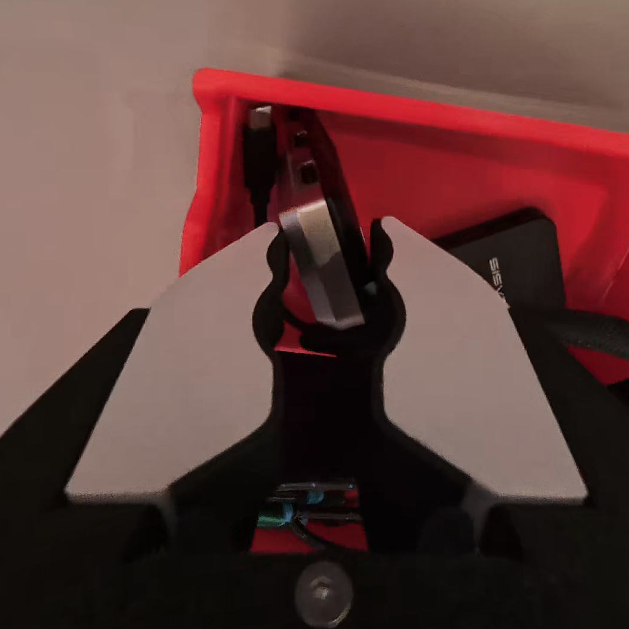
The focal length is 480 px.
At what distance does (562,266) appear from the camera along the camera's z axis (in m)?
0.23

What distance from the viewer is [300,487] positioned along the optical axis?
0.19 metres

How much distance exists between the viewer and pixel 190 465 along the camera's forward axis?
0.07 m

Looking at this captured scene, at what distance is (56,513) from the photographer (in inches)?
2.53

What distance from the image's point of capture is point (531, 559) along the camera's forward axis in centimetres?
5.8

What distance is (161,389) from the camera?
79 mm

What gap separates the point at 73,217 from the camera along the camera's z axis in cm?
21.7

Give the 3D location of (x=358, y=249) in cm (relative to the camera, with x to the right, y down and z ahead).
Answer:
(1.2, -1.8, 12.4)

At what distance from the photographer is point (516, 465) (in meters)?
0.07

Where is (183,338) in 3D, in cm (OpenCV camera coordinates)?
(-2.3, 0.4, 8.8)

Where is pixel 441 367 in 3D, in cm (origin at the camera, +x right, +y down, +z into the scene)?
(2.2, 0.8, 8.2)

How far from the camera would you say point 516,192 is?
0.698 feet
